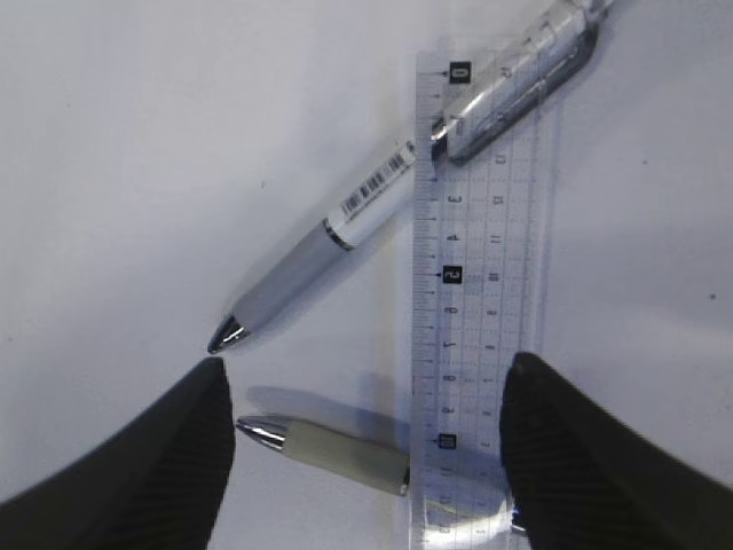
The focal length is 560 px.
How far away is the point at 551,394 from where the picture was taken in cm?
9.7

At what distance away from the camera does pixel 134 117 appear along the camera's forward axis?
6.26 inches

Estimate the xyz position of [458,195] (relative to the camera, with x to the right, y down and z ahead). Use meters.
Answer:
(0.024, -0.015, 0.147)

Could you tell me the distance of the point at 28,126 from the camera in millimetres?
164

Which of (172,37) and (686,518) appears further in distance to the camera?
(172,37)

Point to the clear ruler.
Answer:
[475, 288]

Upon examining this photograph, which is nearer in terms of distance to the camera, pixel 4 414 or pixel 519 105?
pixel 519 105

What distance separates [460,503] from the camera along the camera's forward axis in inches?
6.67

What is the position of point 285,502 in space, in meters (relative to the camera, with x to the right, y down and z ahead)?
(-0.028, 0.084, 0.190)

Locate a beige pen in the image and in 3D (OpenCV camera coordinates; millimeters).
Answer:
(344, 452), at (-8, 61, 173)

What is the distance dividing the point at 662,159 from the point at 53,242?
0.574 feet

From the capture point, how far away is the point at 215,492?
0.353 ft

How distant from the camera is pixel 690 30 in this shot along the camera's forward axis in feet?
0.445

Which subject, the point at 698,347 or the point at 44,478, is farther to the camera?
the point at 44,478

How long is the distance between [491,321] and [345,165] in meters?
0.059

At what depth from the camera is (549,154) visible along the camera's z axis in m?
0.148

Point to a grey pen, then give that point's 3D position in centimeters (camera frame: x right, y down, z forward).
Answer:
[321,248], at (-1.3, -0.1, 15.2)

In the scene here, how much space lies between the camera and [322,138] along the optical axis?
0.504 ft

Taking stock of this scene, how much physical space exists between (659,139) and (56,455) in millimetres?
214

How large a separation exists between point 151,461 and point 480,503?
0.118 m
